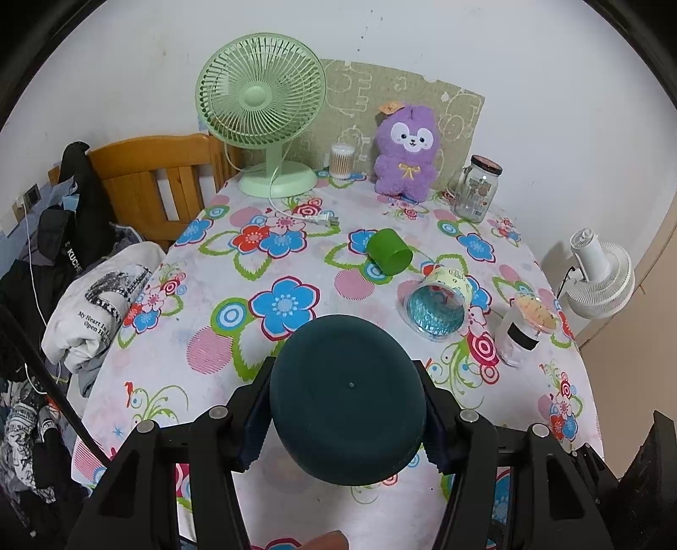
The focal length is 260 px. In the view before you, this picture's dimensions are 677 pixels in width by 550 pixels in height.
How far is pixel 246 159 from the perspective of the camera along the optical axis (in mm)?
575

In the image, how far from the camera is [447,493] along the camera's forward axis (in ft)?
0.590

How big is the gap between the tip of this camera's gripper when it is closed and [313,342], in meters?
0.046

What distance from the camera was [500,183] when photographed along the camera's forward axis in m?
0.561

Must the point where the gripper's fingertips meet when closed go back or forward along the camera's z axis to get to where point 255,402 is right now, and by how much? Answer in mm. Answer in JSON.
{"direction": "back", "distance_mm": 46}

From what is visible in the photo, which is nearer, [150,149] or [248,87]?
[248,87]

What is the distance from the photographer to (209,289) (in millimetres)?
312

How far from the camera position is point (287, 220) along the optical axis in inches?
16.87

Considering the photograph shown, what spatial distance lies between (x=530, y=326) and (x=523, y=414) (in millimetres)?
110

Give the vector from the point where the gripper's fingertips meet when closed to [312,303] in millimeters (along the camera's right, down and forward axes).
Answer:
(-36, -24, 186)

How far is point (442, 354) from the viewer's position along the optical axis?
11.27 inches

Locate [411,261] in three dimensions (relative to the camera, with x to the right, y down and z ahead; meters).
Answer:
(0.107, -0.053, 0.388)

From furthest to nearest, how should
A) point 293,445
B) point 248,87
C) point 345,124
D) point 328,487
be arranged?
point 345,124 → point 248,87 → point 328,487 → point 293,445

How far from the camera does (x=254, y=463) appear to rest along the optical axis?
188mm

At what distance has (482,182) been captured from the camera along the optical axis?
441mm

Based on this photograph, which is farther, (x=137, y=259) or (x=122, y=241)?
(x=122, y=241)

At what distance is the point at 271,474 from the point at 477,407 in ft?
0.736

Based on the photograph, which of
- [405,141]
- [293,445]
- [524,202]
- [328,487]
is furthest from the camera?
[524,202]

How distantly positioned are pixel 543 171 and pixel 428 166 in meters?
0.387

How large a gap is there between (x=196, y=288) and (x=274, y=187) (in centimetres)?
26.7

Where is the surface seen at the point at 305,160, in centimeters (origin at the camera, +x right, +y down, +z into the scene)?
(-8.9, -33.3, 57.9)

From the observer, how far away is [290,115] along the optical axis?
33.8cm

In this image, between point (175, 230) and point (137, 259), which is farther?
point (175, 230)

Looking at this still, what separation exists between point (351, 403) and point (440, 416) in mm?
32

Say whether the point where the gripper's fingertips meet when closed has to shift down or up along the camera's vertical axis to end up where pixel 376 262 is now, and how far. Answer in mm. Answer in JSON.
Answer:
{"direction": "up", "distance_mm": 81}

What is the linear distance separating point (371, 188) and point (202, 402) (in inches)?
20.61

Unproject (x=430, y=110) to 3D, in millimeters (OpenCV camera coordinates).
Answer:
(195, -407, 443)
